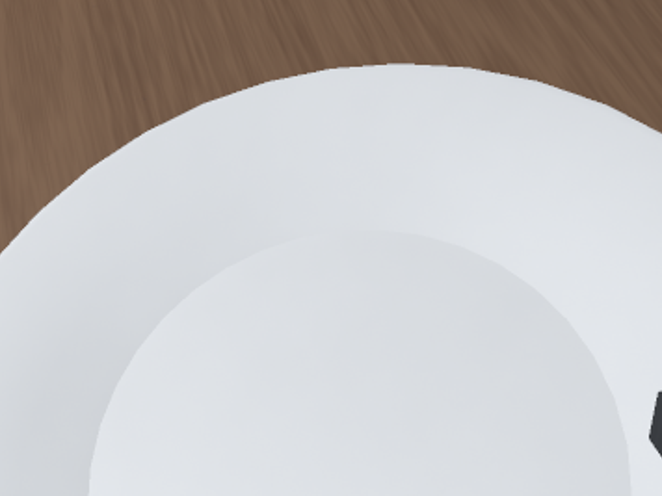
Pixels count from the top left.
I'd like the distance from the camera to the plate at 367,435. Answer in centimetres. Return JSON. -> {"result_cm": 22.9}
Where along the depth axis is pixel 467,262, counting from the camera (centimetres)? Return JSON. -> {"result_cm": 25.4}
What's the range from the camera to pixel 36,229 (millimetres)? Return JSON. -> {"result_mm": 271}
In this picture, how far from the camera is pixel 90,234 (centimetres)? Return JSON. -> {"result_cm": 27.2}
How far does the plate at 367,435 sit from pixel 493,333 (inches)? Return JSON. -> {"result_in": 1.9}
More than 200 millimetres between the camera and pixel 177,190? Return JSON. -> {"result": true}
